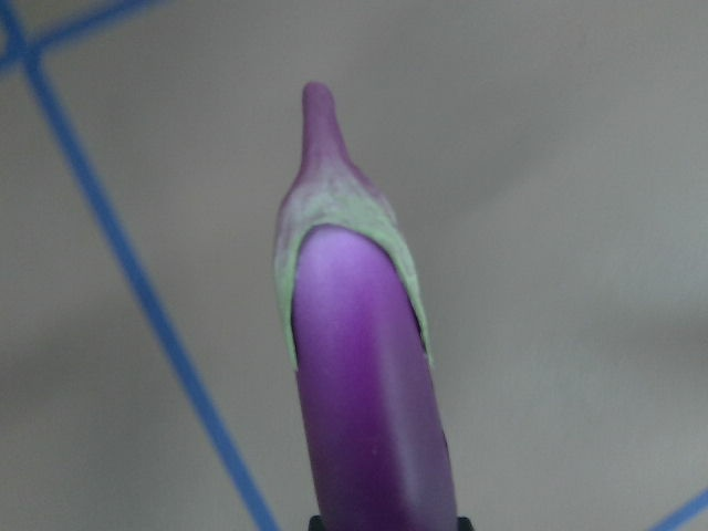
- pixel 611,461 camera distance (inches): 11.8
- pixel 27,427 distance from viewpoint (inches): 10.3
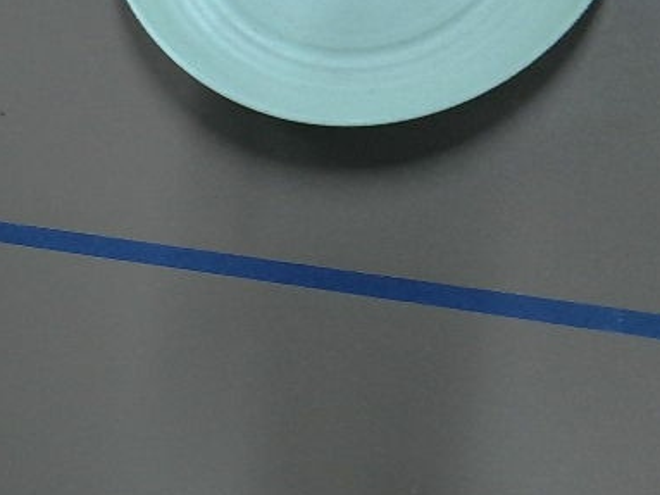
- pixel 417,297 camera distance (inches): 14.0
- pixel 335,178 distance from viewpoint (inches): 14.2
